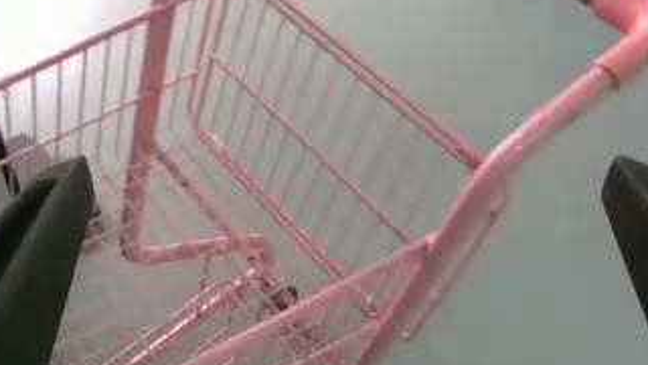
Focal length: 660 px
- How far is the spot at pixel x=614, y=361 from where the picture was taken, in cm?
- 130.7 cm or so.
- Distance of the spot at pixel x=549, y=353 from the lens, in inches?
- Looks like 50.9 in.
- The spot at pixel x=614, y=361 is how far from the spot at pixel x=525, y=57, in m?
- They're about 0.994 m apart.
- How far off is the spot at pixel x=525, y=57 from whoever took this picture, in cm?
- I'd estimate 200.5 cm.
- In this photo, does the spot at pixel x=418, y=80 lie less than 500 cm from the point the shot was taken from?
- Yep.
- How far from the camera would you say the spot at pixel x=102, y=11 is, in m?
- The depth is 1.903 m.
